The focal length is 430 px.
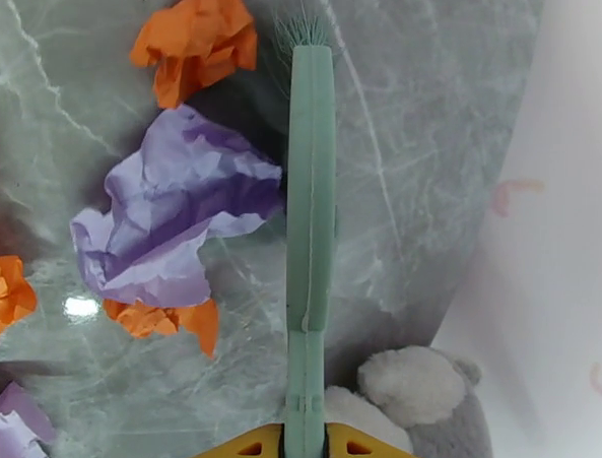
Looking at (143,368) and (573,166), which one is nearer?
(143,368)

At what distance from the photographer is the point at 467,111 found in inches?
10.07

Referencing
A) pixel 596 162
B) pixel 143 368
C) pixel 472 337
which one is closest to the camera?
pixel 143 368

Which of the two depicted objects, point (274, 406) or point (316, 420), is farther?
point (274, 406)

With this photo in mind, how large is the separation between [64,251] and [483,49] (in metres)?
0.263

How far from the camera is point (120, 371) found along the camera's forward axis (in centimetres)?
17.9

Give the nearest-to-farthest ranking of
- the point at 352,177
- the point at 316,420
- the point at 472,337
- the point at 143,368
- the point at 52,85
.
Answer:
the point at 316,420 → the point at 52,85 → the point at 143,368 → the point at 352,177 → the point at 472,337

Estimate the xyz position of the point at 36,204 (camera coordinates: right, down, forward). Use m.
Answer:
(-0.095, -0.009, 0.132)

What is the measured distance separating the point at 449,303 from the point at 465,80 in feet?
0.600

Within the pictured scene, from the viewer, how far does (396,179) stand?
0.238 metres

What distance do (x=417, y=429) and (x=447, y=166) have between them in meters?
0.168

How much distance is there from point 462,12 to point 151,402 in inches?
11.00

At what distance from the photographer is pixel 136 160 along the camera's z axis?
0.140 metres

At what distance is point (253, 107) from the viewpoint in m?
0.170

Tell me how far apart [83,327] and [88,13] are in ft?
0.406

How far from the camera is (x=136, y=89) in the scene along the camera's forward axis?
139mm

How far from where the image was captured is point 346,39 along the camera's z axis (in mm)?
182

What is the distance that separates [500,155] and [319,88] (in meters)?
0.264

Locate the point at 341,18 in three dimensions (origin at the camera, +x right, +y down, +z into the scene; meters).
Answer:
(0.018, -0.094, 0.176)

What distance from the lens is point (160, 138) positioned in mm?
140

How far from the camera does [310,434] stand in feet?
0.246

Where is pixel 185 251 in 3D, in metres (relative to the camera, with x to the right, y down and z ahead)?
(-0.039, 0.007, 0.140)

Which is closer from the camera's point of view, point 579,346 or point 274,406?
point 274,406
